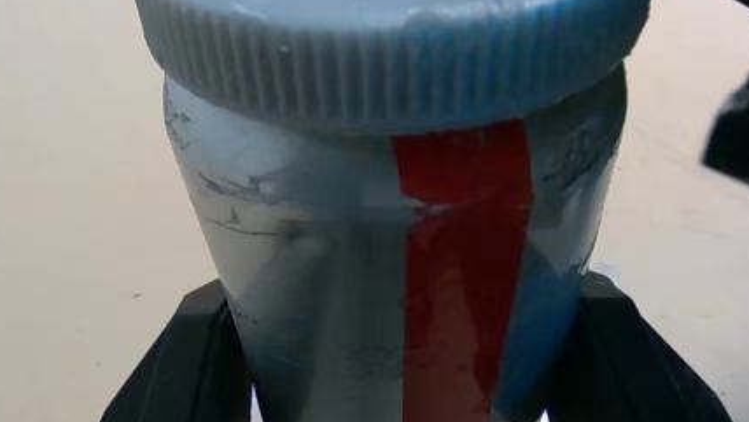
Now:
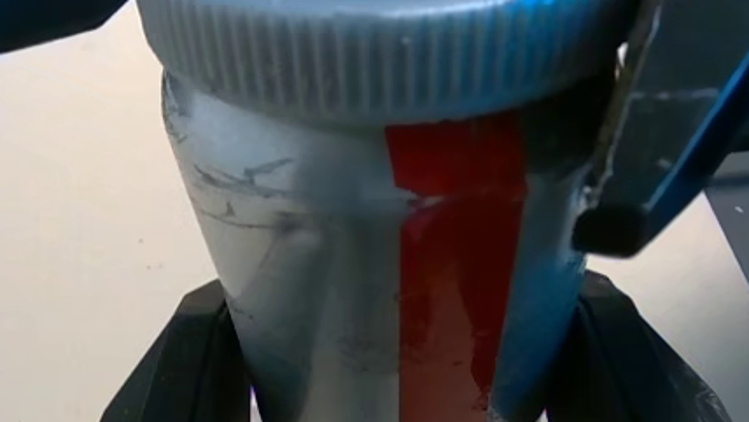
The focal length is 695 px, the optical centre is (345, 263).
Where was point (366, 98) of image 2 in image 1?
on the gripper
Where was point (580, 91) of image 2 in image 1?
on the gripper
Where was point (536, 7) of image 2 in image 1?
moved
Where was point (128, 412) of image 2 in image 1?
on the gripper
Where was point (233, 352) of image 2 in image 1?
on the gripper
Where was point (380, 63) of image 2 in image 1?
on the gripper
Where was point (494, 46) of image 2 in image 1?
on the gripper
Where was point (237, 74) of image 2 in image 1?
on the gripper
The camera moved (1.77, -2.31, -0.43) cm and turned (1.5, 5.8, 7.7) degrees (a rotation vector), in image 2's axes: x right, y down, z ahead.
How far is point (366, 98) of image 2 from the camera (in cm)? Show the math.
Same point in image 1: it moves with the camera, so can't triangulate
Depth by eye: about 6.3 cm
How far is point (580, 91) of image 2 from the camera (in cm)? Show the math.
Same point in image 1: it moves with the camera, so can't triangulate
Depth by eye: about 7.2 cm
